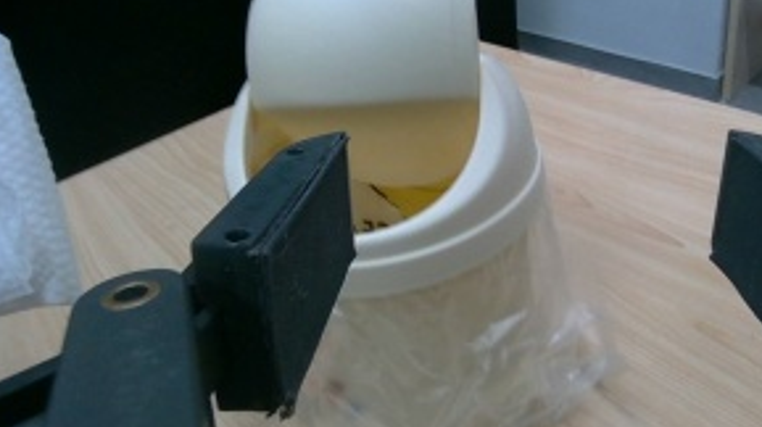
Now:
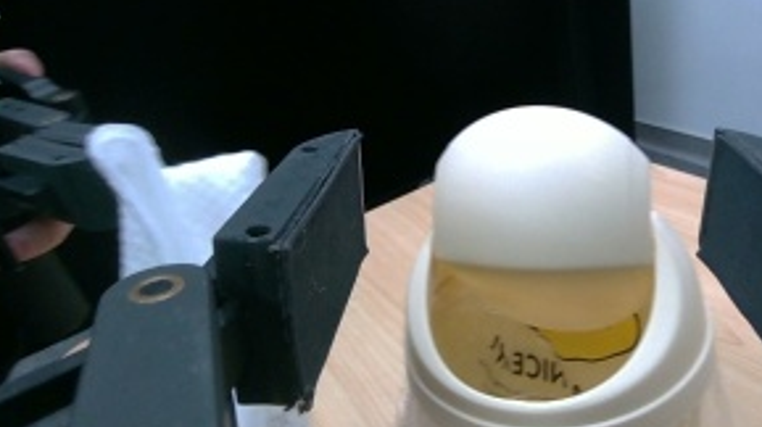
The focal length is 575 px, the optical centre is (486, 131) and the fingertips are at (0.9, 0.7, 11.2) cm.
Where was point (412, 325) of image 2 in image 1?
[228, 176]
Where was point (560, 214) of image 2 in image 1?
[378, 44]
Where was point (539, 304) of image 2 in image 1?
[370, 152]
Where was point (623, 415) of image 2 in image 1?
[444, 241]
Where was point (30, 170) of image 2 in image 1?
out of view
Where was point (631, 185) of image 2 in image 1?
[453, 13]
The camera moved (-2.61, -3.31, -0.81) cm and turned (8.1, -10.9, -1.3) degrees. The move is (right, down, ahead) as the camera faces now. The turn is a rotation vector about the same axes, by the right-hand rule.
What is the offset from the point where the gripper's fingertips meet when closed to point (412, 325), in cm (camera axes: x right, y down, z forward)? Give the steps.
In image 1: (228, 176)
Lens distortion: small
Corrected for the turn = (228, 176) rotated by (-8.1, 10.9, 1.3) degrees = (345, 249)
Disparity in y = 249 − 325 = -76 px
Pixels from centre = 249 − 131 = 118 px
Depth = (focal length × move down − pixels from centre × move ahead) ÷ disparity = (575 × (-3.31) − 118 × (-0.81)) ÷ (-76) = (-1903.25 − (-95.58)) ÷ (-76) = -1807.67 ÷ (-76) = 23.8 cm
Right of the camera = (x − centre x) × depth ÷ focal length = (412 − 486) × 23.8 ÷ 575 = -3.1 cm
Down from the camera = (y − centre y) × depth ÷ focal length = (325 − 131) × 23.8 ÷ 575 = 8.0 cm
From the fingertips = (right, down, depth) − fingertips = (-3.1, 8.0, 23.8) − (0.9, 0.7, 11.2) = (-4.0, 7.3, 12.6) cm
Would the fingertips close on that exact spot? no
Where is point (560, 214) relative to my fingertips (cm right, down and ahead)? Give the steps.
In image 1: (378, 44)
Lens distortion: small
Corrected for the turn = (378, 44) rotated by (-8.1, 10.9, 1.3) degrees = (490, 126)
Disparity in y = 126 − 214 = -88 px
Pixels from centre = 126 − 131 = -5 px
Depth = (focal length × move down − pixels from centre × move ahead) ÷ disparity = (575 × (-3.31) − (-5) × (-0.81)) ÷ (-88) = (-1903.25 − 4.05) ÷ (-88) = -1907.3 ÷ (-88) = 21.7 cm
Right of the camera = (x − centre x) × depth ÷ focal length = (560 − 486) × 21.7 ÷ 575 = 2.8 cm
Down from the camera = (y − centre y) × depth ÷ focal length = (214 − 131) × 21.7 ÷ 575 = 3.1 cm
From the fingertips = (right, down, depth) − fingertips = (2.8, 3.1, 21.7) − (0.9, 0.7, 11.2) = (1.9, 2.4, 10.5) cm
Would the fingertips close on that exact spot? no
